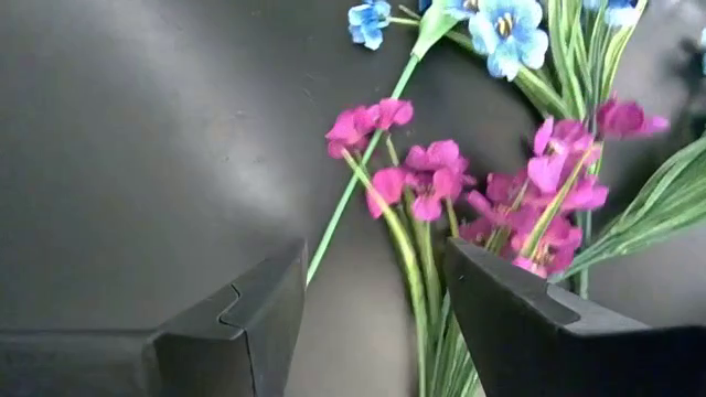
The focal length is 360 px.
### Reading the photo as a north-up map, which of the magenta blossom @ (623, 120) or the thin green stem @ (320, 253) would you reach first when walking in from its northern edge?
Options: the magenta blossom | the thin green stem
the magenta blossom

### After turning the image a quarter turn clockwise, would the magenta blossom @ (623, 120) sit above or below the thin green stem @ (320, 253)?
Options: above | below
below

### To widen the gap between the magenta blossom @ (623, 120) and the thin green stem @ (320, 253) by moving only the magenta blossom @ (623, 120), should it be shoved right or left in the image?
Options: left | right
right

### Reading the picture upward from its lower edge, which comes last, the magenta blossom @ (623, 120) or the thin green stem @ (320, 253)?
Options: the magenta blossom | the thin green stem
the magenta blossom

